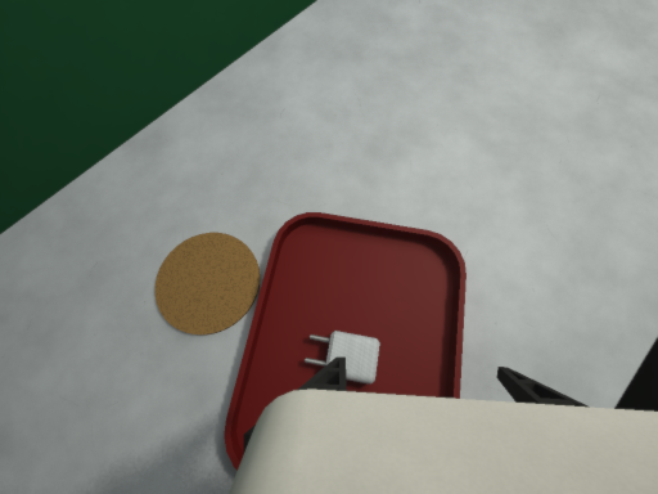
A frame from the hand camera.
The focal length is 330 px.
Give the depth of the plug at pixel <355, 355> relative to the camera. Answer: It's about 0.26 meters away.
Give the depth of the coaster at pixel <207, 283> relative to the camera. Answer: It's about 0.30 meters away.
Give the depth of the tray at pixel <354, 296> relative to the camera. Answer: It's about 0.30 meters away.
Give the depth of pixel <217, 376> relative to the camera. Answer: It's about 0.28 meters away.
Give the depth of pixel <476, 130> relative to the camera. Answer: It's about 0.36 meters away.
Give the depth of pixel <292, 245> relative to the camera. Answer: It's about 0.31 meters away.
